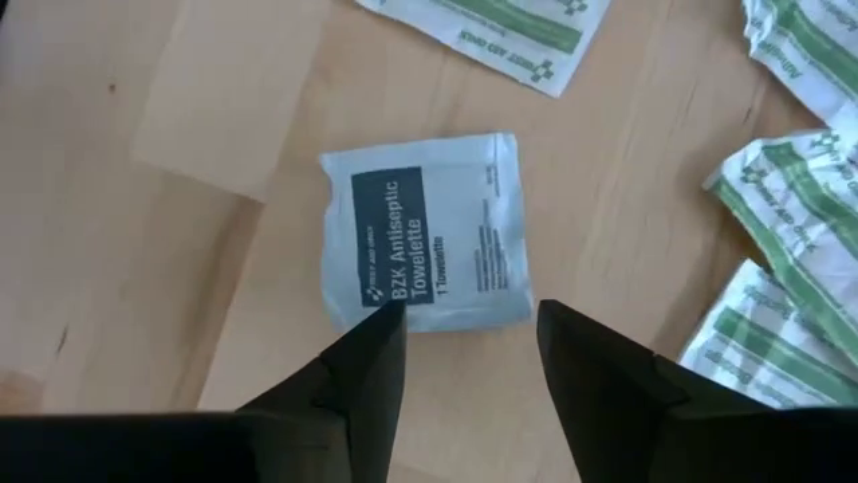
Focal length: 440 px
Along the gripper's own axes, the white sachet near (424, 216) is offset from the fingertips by 0.01 m left, 0.02 m up and 0.02 m forward.
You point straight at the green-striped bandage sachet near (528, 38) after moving 0.01 m right and 0.07 m up.
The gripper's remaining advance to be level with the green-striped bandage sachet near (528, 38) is 0.03 m.
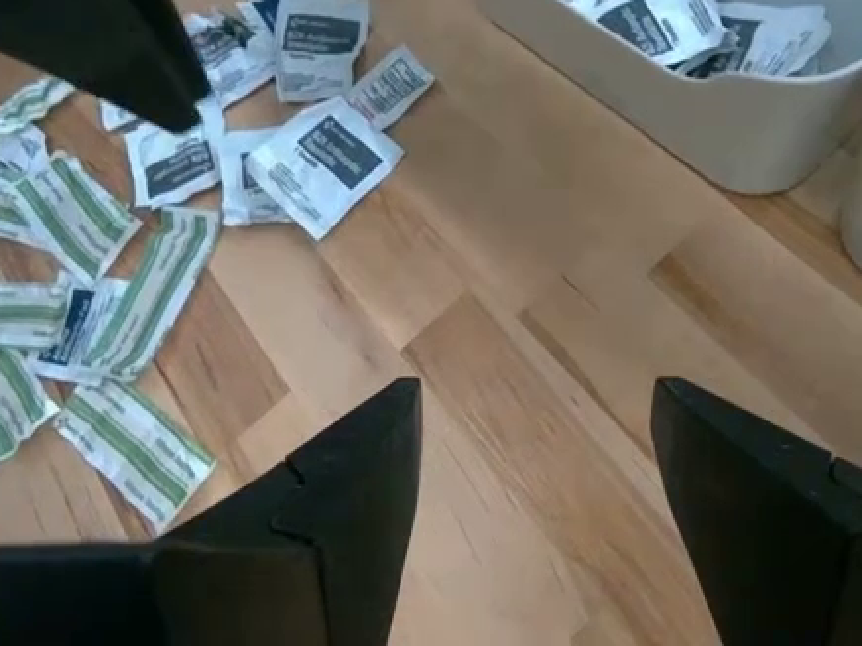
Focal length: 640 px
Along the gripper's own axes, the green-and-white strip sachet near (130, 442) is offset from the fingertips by 0.16 m left, 0.10 m down and 0.13 m forward.
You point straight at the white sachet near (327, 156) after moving 0.08 m left and 0.01 m up.
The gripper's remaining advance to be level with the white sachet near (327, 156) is 0.19 m.
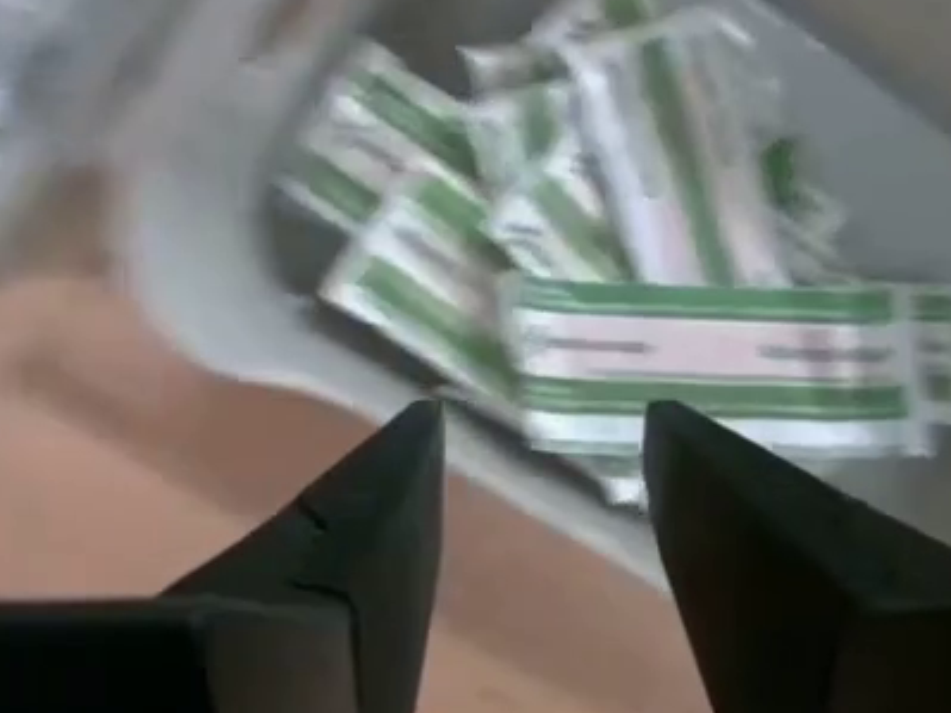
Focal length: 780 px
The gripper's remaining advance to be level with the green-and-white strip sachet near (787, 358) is 0.05 m.
